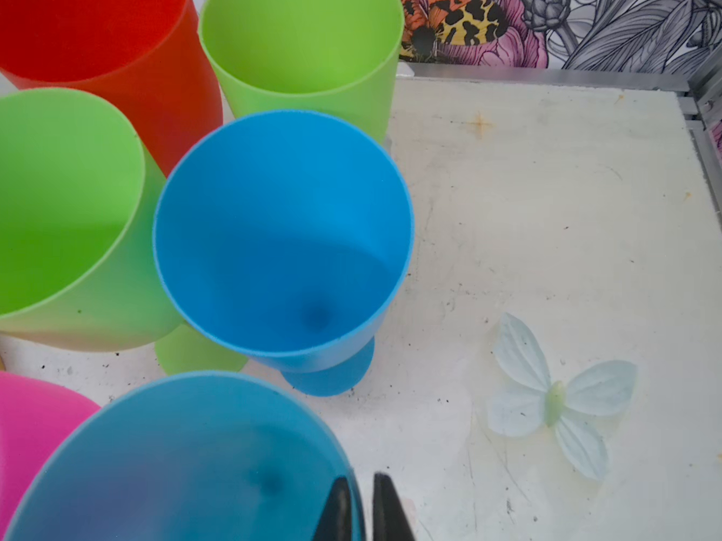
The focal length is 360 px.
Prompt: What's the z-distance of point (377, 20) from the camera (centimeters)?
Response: Its depth is about 17.5 cm.

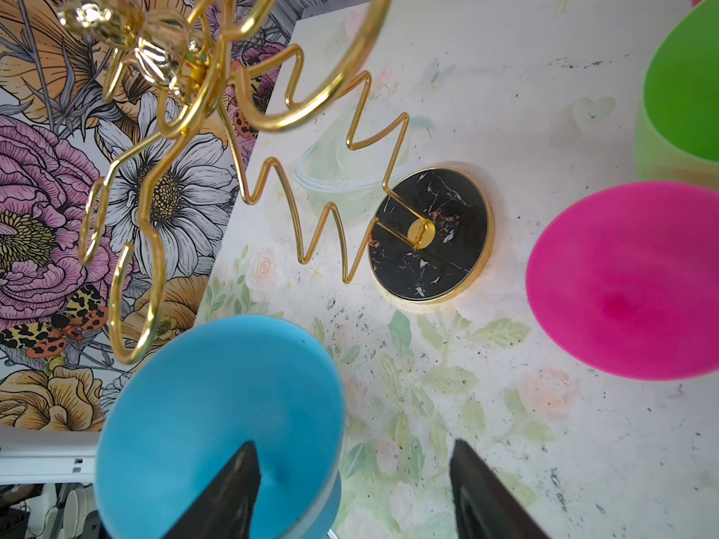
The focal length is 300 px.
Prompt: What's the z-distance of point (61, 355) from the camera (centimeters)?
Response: Its depth is about 56.7 cm.

